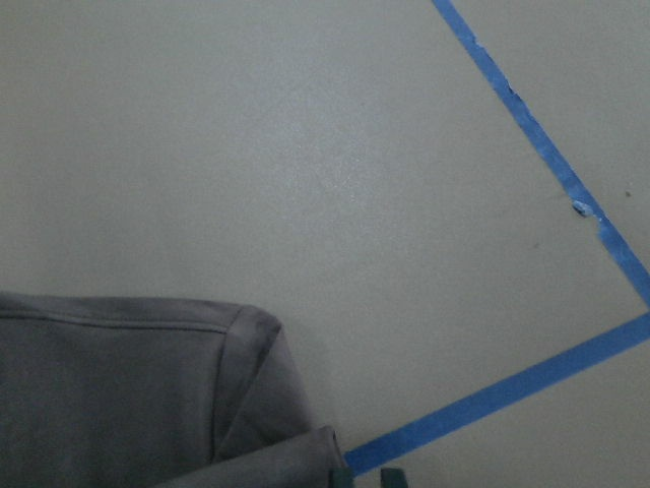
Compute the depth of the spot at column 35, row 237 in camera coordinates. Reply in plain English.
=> The spot at column 35, row 237 sits 24.0 cm from the camera.
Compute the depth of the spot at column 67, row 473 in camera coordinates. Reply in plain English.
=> The spot at column 67, row 473 sits 19.5 cm from the camera.
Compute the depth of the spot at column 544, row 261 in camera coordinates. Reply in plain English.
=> The spot at column 544, row 261 sits 22.1 cm from the camera.
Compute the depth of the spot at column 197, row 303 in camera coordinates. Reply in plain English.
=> The spot at column 197, row 303 sits 22.2 cm from the camera.
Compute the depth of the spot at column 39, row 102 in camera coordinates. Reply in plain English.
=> The spot at column 39, row 102 sits 27.3 cm from the camera.
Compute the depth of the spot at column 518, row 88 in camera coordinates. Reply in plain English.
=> The spot at column 518, row 88 sits 26.0 cm from the camera.
